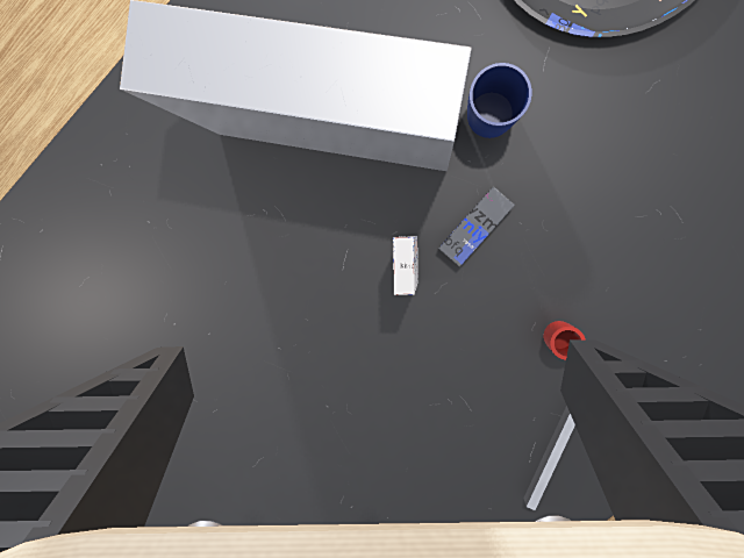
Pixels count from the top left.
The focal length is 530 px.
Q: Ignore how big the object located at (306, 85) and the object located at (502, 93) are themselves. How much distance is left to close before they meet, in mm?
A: 6 mm
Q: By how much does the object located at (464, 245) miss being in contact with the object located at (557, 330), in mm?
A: 109 mm
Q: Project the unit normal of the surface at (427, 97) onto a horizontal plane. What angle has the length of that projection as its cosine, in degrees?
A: 90 degrees
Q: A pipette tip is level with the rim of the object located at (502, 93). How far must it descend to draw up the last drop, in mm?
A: 77 mm
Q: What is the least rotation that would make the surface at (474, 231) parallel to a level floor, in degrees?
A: 0 degrees
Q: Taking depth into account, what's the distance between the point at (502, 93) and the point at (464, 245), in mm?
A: 155 mm
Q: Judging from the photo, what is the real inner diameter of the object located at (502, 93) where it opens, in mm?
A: 48 mm
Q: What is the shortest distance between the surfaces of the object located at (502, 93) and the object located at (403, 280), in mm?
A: 116 mm
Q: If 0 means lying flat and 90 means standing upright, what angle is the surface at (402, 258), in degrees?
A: 0 degrees
